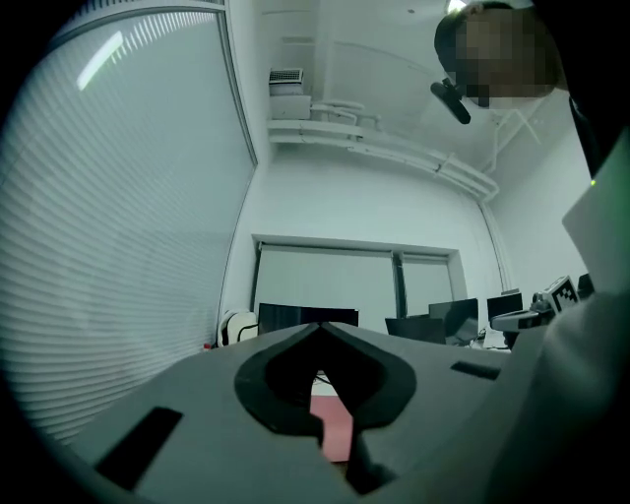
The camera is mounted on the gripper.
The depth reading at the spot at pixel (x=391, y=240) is 4.4 feet.
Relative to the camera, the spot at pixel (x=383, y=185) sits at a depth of 5.3 feet.
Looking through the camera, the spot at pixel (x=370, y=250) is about 4.8 feet away.
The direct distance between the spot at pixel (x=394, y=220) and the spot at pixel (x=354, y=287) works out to 2.6 feet.
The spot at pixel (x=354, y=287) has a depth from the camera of 4.3 feet.
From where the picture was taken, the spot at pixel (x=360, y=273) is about 4.5 feet away.
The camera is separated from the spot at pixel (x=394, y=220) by 4.7 feet.
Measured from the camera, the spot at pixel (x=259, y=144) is 3.8 feet away.
